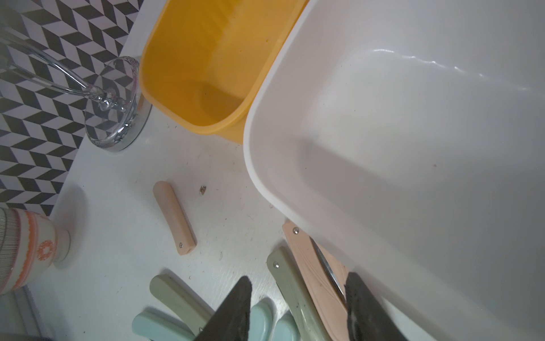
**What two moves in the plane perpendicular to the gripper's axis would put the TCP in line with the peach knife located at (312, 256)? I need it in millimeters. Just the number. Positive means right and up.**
[23, -42]

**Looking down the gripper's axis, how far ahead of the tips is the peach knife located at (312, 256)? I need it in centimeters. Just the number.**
5.4

